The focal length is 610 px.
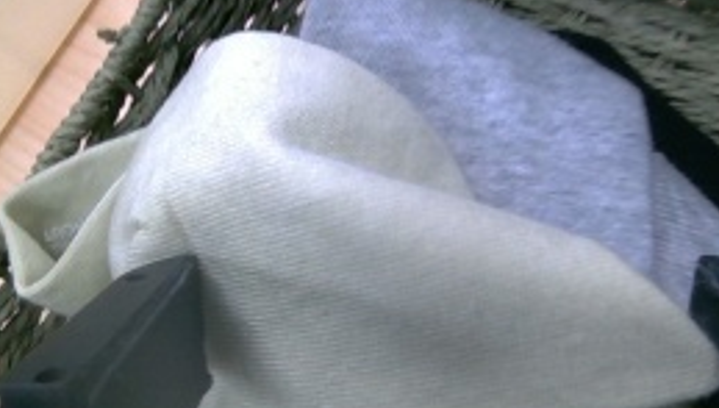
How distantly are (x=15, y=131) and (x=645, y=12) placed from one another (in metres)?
0.230

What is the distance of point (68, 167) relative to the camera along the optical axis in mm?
120

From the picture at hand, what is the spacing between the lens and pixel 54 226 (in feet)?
0.413

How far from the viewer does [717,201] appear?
157 millimetres

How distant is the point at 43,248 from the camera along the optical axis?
127 mm

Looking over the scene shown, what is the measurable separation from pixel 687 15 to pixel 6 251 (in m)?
0.192

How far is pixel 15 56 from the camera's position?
0.762 ft

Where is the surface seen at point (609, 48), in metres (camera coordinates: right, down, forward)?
(0.075, -0.046, 0.179)

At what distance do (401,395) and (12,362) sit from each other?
0.385 ft

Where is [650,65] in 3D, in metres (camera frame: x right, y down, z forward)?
(0.085, -0.040, 0.175)

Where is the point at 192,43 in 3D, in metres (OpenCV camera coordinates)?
(-0.042, -0.041, 0.158)

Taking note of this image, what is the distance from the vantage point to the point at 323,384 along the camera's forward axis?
8.4cm

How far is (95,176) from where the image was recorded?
4.80 inches

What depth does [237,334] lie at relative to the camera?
0.088 m

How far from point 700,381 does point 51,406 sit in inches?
3.11

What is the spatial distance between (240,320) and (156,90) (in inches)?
3.43

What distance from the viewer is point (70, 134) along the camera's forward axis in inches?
5.63
